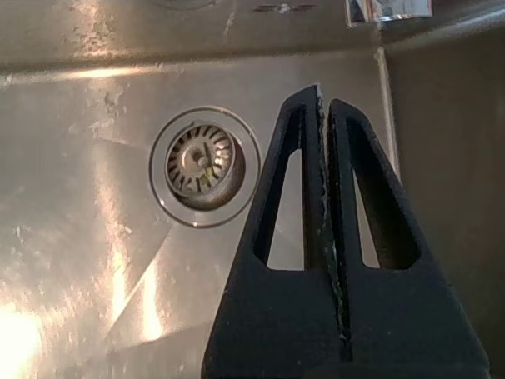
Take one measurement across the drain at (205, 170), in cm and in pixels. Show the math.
Real size ≈ 11.2 cm
Edge pixels: (205, 108), (205, 226)
Apparent size = 226 − 108 = 118 px
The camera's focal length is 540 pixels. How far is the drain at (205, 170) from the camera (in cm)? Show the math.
Depth = focal length × real size / apparent size = 540 × 11.2 / 118 = 51.3 cm
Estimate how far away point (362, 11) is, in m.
0.280
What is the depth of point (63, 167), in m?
0.447
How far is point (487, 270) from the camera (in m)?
0.533
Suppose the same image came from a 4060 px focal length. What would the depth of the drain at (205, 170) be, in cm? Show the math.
Depth = focal length × real size / apparent size = 4060 × 11.2 / 118 = 385.4 cm
